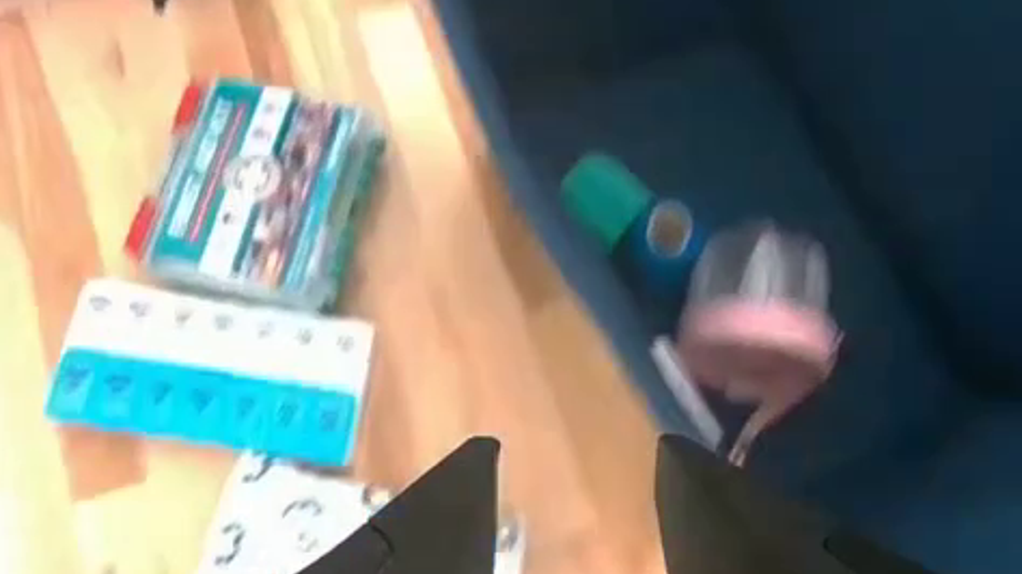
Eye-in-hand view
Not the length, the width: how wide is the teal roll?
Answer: 6 cm, roughly.
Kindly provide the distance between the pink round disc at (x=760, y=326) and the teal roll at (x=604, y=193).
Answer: 14 cm or so.
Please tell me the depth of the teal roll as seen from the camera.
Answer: 49 cm or so.
